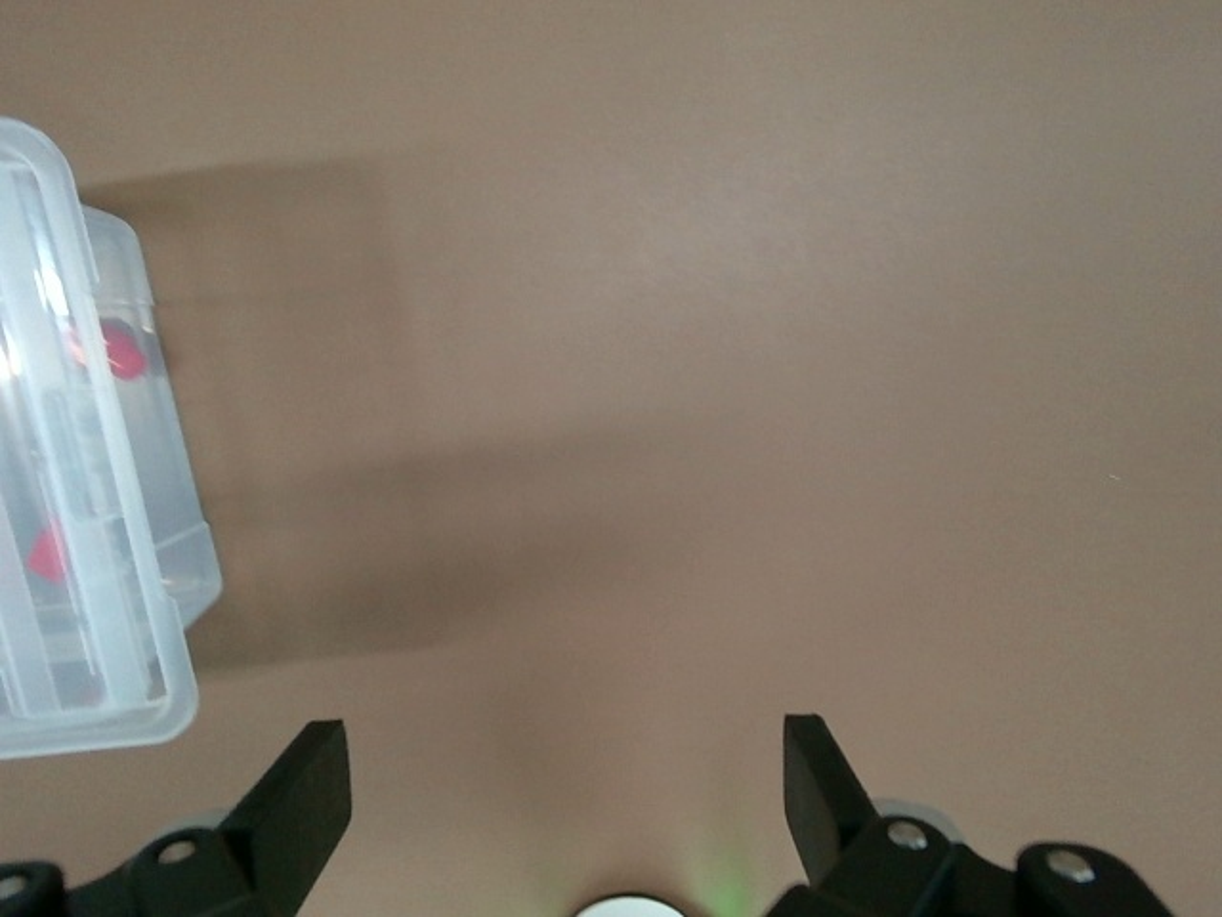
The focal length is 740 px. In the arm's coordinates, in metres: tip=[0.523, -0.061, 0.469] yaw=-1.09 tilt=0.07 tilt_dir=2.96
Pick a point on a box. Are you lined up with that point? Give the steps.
Box: at (115, 652)
Spot straight below the gripper: (622, 437)
Gap right in the picture: about -0.325 m
Gap up in the picture: about -0.113 m
Picture right, in the arm's axes = (cos(yaw), sin(yaw)) = (cos(-1.09), sin(-1.09)) = (0.462, -0.887)
Picture up, in the arm's axes = (-sin(yaw), cos(yaw)) = (0.887, 0.462)
Move = gap right * picture right + gap up * picture up = -0.325 * (0.462, -0.887) + (-0.113) * (0.887, 0.462) = (-0.250, 0.236) m
Target = tip + move = (0.523, -0.061) + (-0.250, 0.236) = (0.273, 0.175) m
Length of the move = sqrt((-0.250)^2 + 0.236^2) = 0.344 m
Lined up (within 0.02 m)? 0.344 >= 0.02, so no
